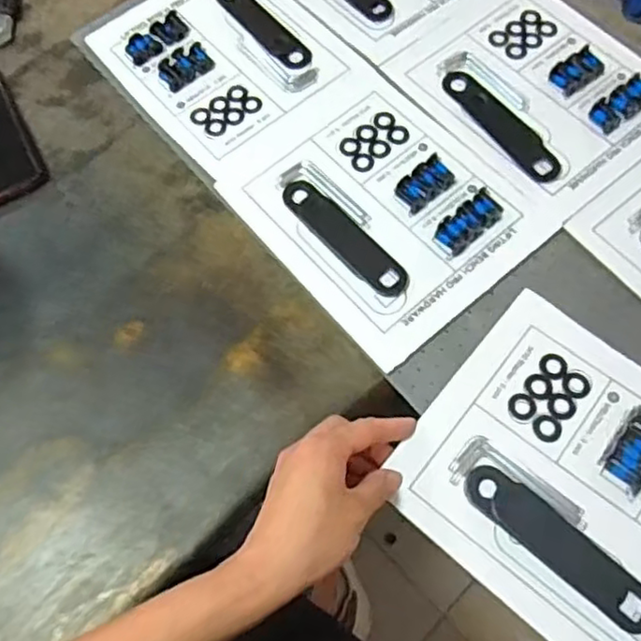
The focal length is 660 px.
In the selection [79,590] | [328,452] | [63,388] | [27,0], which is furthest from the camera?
[27,0]

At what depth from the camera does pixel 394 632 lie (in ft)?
3.531

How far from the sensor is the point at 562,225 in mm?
526

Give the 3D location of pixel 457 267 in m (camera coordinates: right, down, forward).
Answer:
(0.107, -0.042, 0.514)

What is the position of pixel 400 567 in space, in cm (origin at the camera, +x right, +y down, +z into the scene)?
(13.0, 40.3, 110.0)

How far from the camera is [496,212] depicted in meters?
0.531

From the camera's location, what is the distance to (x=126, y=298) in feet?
1.754

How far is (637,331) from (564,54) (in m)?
0.274

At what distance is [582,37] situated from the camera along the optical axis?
23.59 inches

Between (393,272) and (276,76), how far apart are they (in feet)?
0.764

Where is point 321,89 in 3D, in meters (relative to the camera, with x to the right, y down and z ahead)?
(0.001, -0.213, 0.595)

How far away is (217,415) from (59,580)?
14.9 centimetres

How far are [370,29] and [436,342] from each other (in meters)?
0.326

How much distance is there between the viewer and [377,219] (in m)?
0.536

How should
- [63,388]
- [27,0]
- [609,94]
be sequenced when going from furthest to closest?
[27,0] > [609,94] > [63,388]

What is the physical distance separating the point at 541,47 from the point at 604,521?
42.2 centimetres

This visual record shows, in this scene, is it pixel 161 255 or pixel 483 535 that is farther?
pixel 161 255

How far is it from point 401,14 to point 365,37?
0.046 meters

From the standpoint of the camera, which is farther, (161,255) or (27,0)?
(27,0)

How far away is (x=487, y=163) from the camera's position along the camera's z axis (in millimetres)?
551

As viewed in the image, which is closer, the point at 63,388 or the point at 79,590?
the point at 79,590

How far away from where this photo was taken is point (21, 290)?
54.4 cm

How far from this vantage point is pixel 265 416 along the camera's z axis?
0.490 metres
